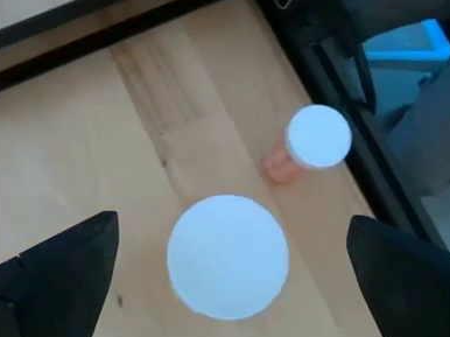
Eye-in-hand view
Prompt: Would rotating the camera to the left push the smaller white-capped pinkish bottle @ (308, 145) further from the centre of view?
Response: yes

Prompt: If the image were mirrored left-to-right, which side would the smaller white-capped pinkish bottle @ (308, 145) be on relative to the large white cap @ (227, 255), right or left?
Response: left

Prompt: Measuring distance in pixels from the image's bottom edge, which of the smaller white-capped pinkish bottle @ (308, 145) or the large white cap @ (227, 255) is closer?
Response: the large white cap

